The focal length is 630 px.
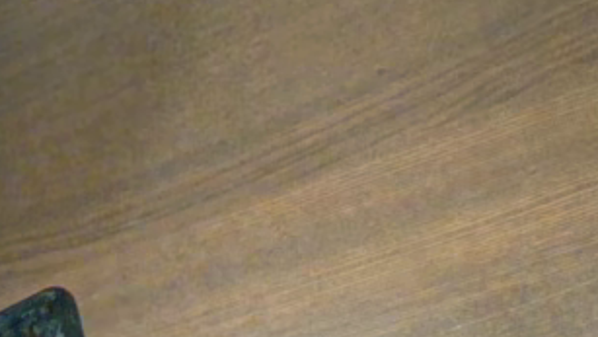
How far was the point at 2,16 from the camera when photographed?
19.91 inches

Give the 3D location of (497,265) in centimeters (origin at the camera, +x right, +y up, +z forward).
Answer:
(11.1, -5.5, 34.7)

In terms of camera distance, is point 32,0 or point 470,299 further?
point 32,0

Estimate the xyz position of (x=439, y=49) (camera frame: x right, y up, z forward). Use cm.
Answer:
(8.5, 7.2, 37.2)

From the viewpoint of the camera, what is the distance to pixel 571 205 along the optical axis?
33.4 centimetres

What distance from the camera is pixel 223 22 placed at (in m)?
0.43

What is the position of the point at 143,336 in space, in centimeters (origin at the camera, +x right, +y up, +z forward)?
(-9.6, -10.4, 42.9)

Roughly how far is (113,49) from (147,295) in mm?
170

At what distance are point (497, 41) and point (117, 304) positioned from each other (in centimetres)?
29.4

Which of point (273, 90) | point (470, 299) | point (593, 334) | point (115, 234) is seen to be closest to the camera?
point (593, 334)

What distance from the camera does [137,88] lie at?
0.45 metres

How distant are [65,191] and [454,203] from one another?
0.27 m

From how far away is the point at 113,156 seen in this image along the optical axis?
45.4 centimetres

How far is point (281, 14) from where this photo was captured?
0.42m

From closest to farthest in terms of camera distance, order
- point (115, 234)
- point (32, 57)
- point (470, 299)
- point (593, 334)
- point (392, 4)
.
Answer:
point (593, 334), point (470, 299), point (392, 4), point (115, 234), point (32, 57)

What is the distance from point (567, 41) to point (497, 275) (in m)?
0.14

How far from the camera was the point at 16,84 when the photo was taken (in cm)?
49.3

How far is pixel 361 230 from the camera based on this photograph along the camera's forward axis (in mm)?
380

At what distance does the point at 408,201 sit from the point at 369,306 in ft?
0.21

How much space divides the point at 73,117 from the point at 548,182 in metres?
0.33

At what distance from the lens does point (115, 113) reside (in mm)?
457

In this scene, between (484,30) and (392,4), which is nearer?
(484,30)
